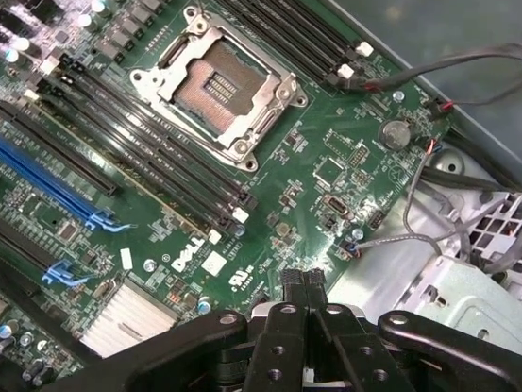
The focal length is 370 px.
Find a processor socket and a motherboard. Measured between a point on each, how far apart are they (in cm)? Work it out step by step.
Processor socket: pixel (214, 84), depth ≈ 24.9 cm
Motherboard: pixel (176, 153), depth ≈ 24.6 cm
Difference across the image ≈ 5.2 cm
Depth difference = 24.9 - 24.6 = 0.3 cm
Total distance = √(difference across the image² + depth difference²) = √(5.2² + 0.3²) = 5.2 cm
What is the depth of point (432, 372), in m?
0.094
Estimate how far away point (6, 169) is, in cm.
23.6
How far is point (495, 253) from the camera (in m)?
0.243
